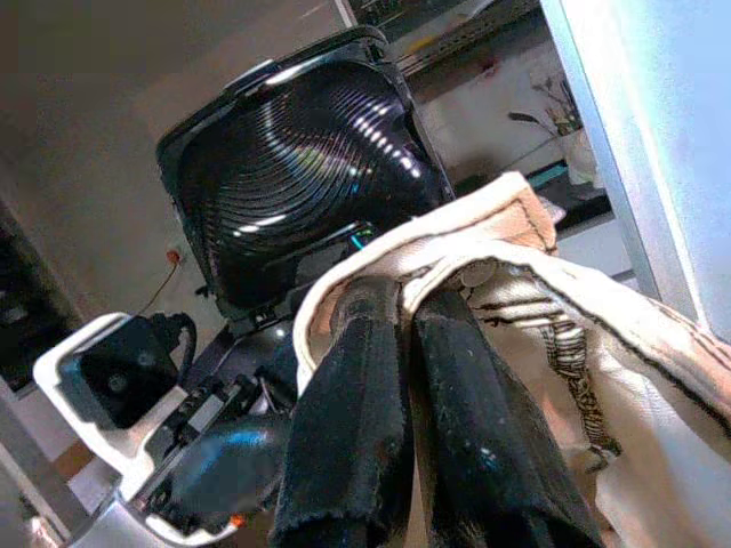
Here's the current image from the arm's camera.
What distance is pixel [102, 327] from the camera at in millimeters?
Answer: 209
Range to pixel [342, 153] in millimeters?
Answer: 775
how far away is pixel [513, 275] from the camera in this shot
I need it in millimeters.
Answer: 92
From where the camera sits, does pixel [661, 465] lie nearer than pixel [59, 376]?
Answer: yes
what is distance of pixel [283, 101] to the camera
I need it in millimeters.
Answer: 795
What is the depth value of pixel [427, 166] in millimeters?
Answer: 782
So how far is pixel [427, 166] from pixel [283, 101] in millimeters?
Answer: 272
